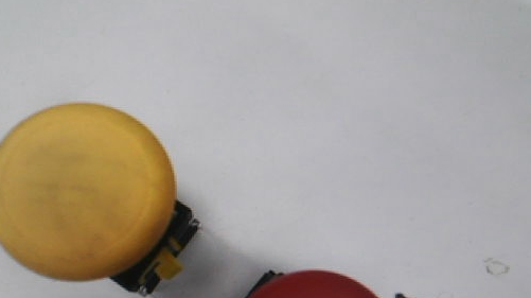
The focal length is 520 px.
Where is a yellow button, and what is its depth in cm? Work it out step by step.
Location: (80, 182)
Endpoints: (80, 104), (80, 279)
Size in pixels = 279 - 104 = 175 px
Physical size ~ 3.7 cm
Distance from the camera = focal length * physical size / size in pixels = 520 * 3.7 / 175 = 11.0 cm
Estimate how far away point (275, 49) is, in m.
0.200
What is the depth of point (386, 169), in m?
0.196
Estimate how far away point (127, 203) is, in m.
0.107
